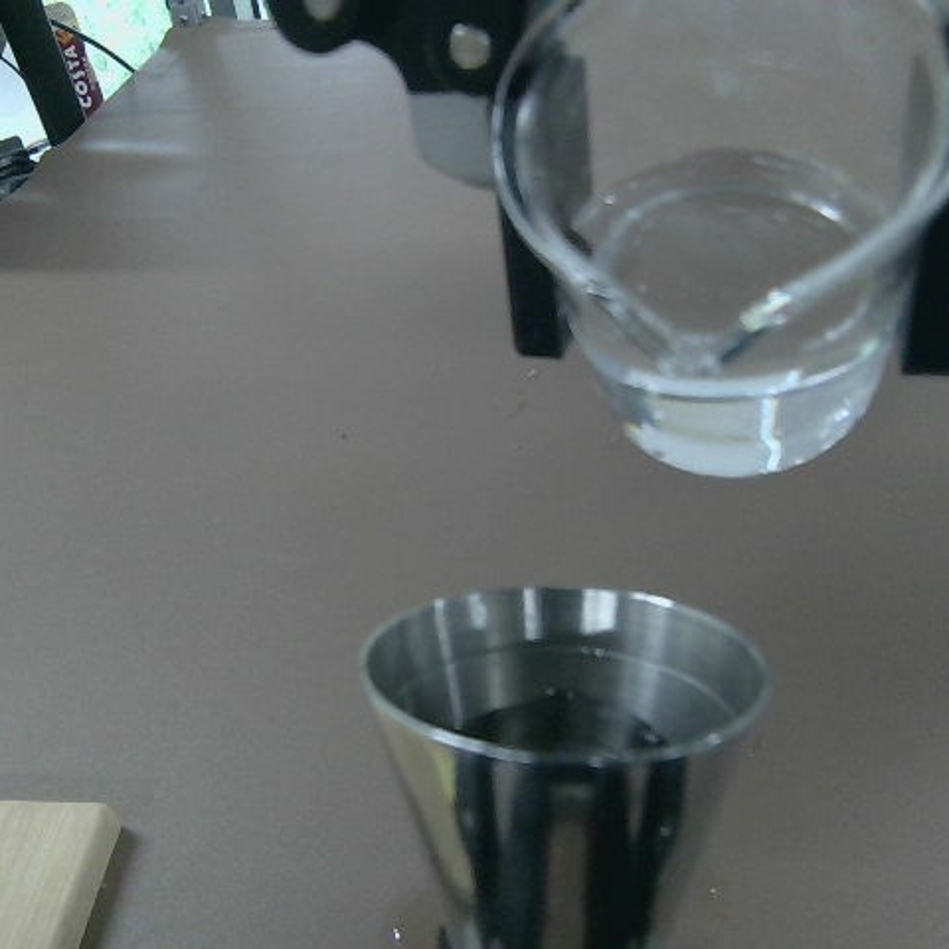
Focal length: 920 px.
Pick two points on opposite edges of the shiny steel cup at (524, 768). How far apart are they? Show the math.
Actual size ≈ 3.5 cm
Edge pixels: (396, 768), (726, 768)
Size in pixels = 726 − 396 = 330 px
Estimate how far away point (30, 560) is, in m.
0.446
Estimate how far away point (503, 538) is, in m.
0.432
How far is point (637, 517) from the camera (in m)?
0.436
